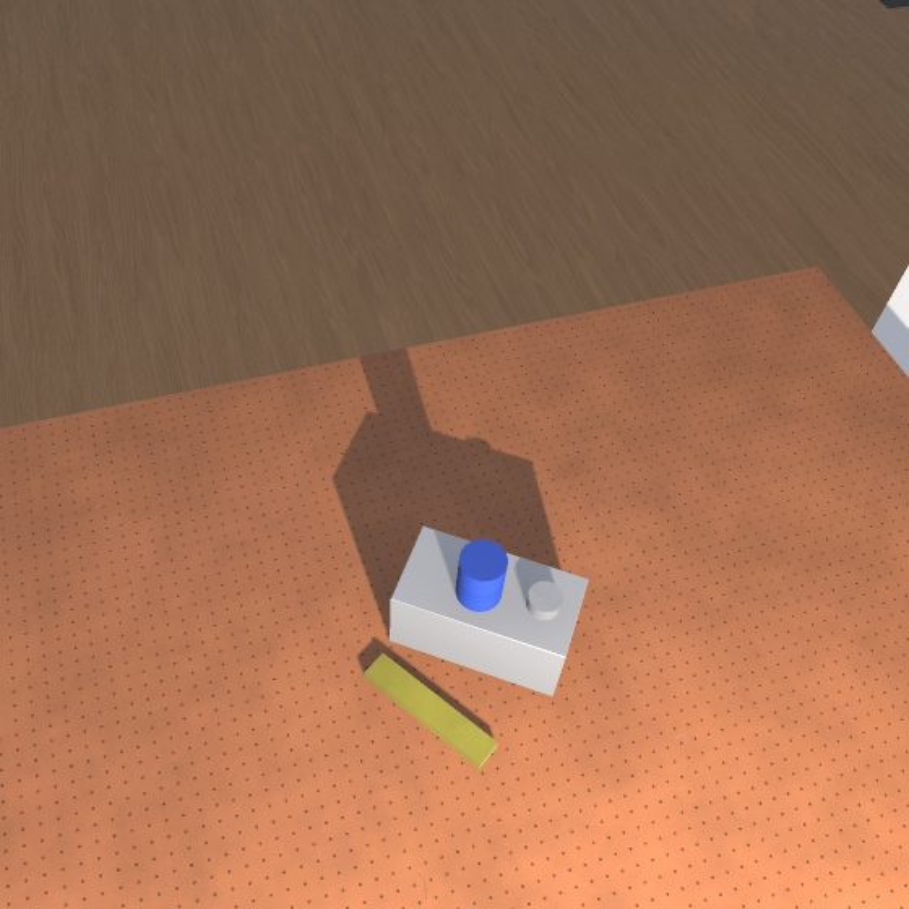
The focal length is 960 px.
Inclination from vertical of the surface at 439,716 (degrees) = 89 deg
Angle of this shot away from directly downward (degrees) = 38 deg
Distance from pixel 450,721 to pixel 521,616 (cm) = 7.3 centimetres
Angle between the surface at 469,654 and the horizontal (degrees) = 90 deg
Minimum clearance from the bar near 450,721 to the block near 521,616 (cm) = 1.2 centimetres
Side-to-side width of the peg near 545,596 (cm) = 2.0 centimetres
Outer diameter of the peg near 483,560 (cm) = 2.7 centimetres
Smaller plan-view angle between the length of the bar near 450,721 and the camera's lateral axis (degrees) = 38 deg
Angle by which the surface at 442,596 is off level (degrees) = 0 deg
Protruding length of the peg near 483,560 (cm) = 3.4 centimetres
